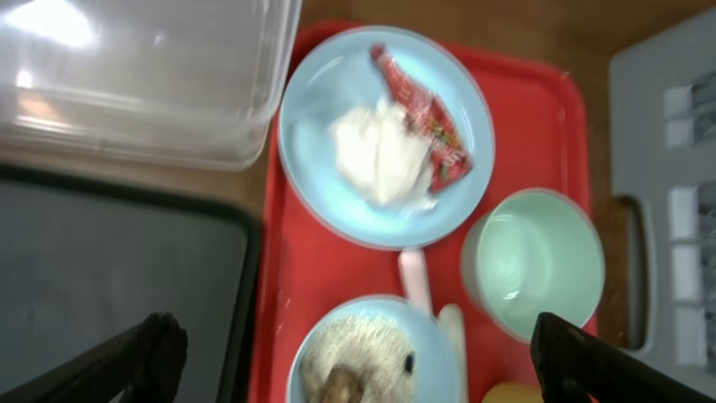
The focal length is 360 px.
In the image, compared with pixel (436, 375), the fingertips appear higher.
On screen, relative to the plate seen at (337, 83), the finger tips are lower.
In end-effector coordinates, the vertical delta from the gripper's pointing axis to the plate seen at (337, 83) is 3 cm up.
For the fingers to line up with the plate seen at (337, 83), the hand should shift 2 cm left.
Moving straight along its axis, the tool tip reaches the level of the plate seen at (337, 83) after 25 cm.
